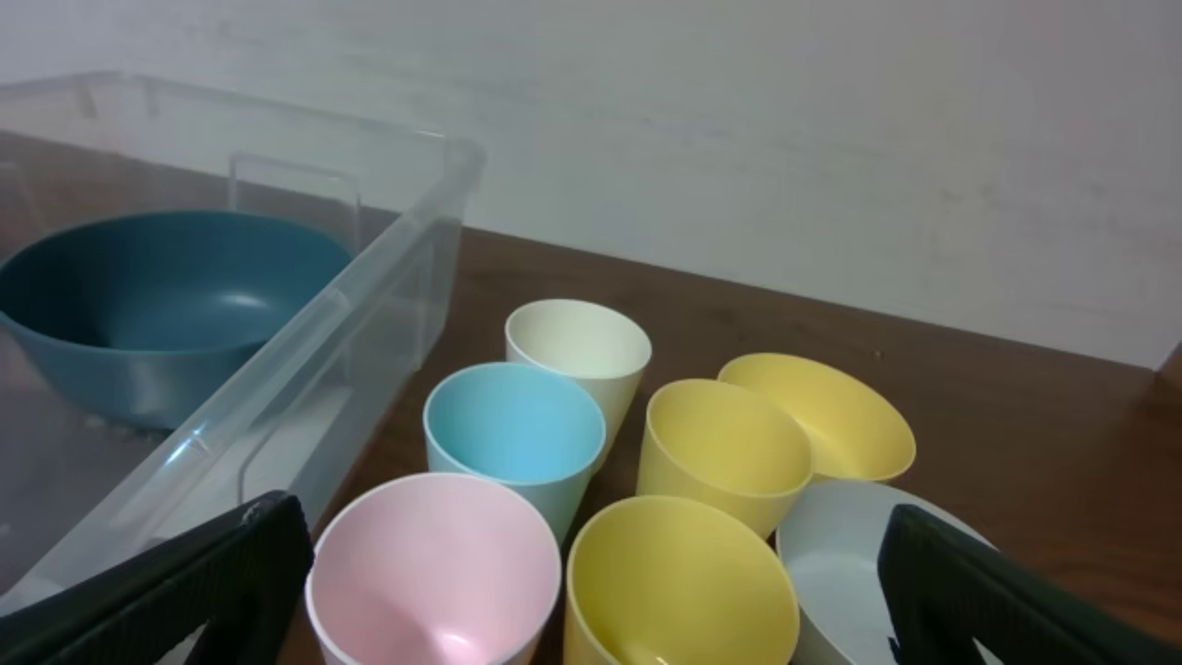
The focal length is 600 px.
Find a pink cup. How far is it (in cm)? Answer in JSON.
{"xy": [433, 584], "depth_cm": 23.8}
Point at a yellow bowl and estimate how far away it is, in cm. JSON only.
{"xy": [724, 451], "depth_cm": 31.2}
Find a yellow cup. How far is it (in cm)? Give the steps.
Location: (859, 433)
Edges: (768, 352), (888, 479)
Span in the image = √((888 − 768)² + (479 − 352)²) = 175 px
Real span ≈ 10.6 cm
Depth = focal length × real span / span in the image = 600 × 10.6 / 175 = 36.3 cm
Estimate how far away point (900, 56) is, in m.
0.496
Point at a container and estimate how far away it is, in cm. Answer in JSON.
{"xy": [124, 145], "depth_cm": 41.0}
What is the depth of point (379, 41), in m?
0.542
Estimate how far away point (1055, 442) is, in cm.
46.2
